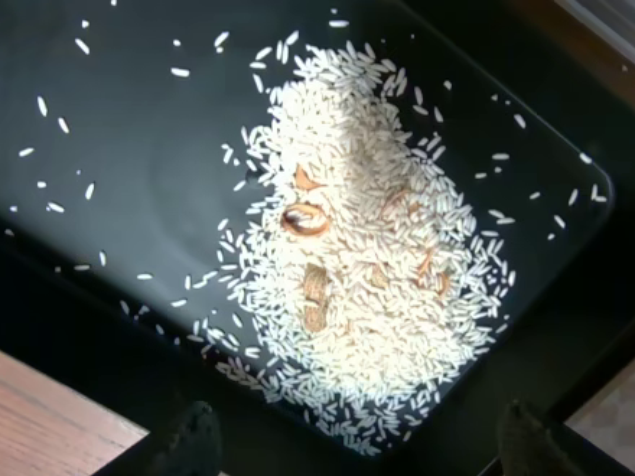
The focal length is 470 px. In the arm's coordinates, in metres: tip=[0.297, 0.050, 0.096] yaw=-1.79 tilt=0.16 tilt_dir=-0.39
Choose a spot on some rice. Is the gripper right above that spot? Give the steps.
Rice: at (367, 260)
Where the gripper would land: (347, 271)
Gap right in the picture ≈ 0.008 m
Gap up in the picture ≈ 0.005 m
Picture right, in the arm's axes = (cos(yaw), sin(yaw)) = (cos(-1.79), sin(-1.79)) = (-0.217, -0.976)
Picture up, in the arm's axes = (-sin(yaw), cos(yaw)) = (0.976, -0.217)
Move = gap right × picture right + gap up × picture up = 0.008 × (-0.217, -0.976) + 0.005 × (0.976, -0.217) = (0.003, -0.009) m
Target = tip + move = (0.297, 0.050) + (0.003, -0.009) = (0.300, 0.041) m
Length of the move = √(0.003² + (-0.009)²) = 0.009 m
Lined up (within 0.02 m)? 0.009 < 0.02, so yes
